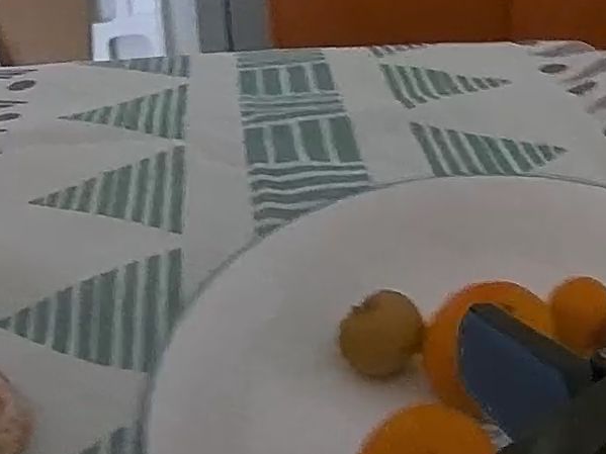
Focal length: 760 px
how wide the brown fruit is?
about 2.8 centimeters

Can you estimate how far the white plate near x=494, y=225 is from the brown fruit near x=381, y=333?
about 6.5 centimeters

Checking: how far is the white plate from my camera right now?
about 25.4 centimeters

